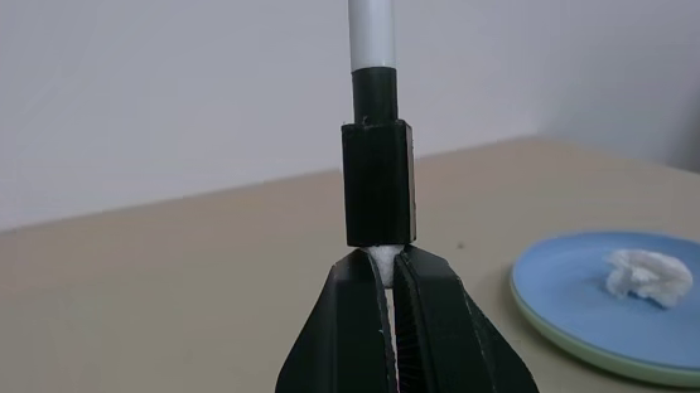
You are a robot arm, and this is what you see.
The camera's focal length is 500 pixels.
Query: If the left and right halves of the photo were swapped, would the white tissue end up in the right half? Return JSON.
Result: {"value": "no"}
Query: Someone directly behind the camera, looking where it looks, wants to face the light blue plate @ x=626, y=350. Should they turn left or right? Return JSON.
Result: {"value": "right"}
